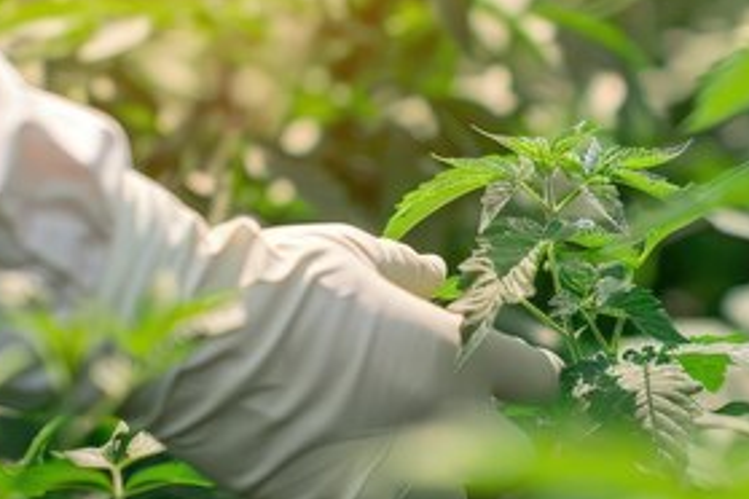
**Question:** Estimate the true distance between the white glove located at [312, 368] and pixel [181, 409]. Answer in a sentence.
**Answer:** The straight-line distance between the white glove located at [312, 368] and pixel [181, 409] is 6 cm.

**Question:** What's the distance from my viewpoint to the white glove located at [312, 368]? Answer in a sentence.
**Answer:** The camera is separated from the white glove located at [312, 368] by 147 cm.

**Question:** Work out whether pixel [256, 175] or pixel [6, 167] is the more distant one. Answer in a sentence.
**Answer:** Between pixel [256, 175] and pixel [6, 167], the one lying at greater depth is pixel [256, 175].

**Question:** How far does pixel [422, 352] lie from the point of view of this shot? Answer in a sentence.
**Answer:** The camera is separated from pixel [422, 352] by 149 cm.

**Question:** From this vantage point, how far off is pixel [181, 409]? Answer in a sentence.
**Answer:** Along the camera's viewing axis, pixel [181, 409] is 145 cm out.

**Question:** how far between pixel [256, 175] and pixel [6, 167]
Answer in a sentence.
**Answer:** From pixel [256, 175] to pixel [6, 167] it is 65 cm.

